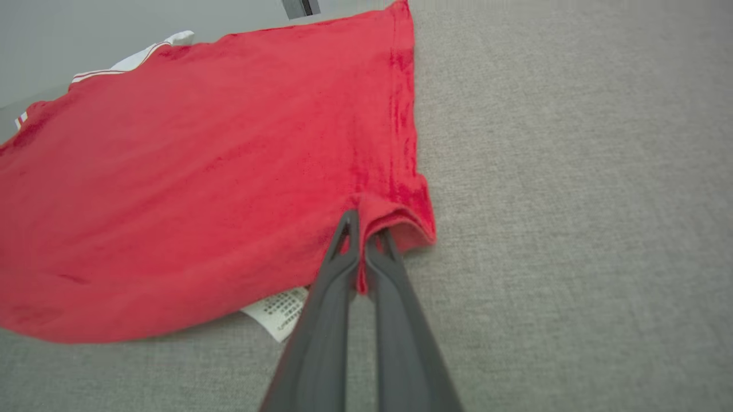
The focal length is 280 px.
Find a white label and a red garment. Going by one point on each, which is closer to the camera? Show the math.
White label: at (276, 311), depth ≈ 13.5 cm
Red garment: at (186, 173), depth ≈ 19.3 cm
Depths: 13.5 < 19.3
Answer: white label
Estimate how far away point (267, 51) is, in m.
0.266
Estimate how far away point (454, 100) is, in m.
0.185
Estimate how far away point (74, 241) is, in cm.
17.8
